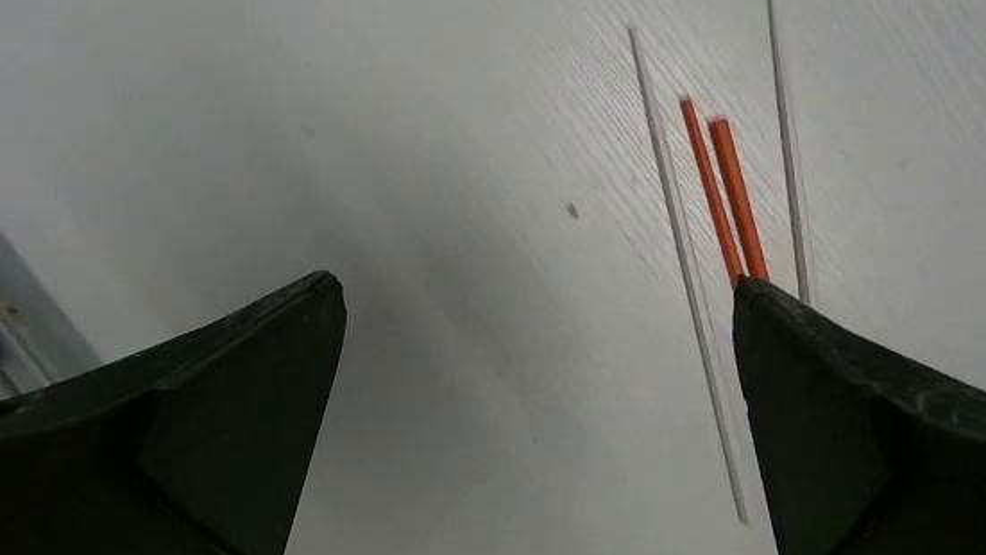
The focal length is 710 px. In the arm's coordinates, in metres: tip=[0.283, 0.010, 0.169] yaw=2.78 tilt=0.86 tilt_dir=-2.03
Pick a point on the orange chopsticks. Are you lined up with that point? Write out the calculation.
Orange chopsticks: at (738, 185)
Going straight down, the gripper lands at: (511, 233)
Gap right in the picture ≈ 0.100 m
Gap up in the picture ≈ 0.022 m
Picture right, in the arm's axes = (cos(yaw), sin(yaw)) = (cos(2.78), sin(2.78)) = (-0.935, 0.354)
Picture up, in the arm's axes = (-sin(yaw), cos(yaw)) = (-0.354, -0.935)
Move = gap right * picture right + gap up * picture up = 0.100 * (-0.935, 0.354) + 0.022 * (-0.354, -0.935) = (-0.101, 0.015) m
New position = tip + move = (0.283, 0.010) + (-0.101, 0.015) = (0.182, 0.025) m
Length of the move = sqrt((-0.101)^2 + 0.015^2) = 0.102 m
Lined up (within 0.02 m)? 0.102 >= 0.02, so no
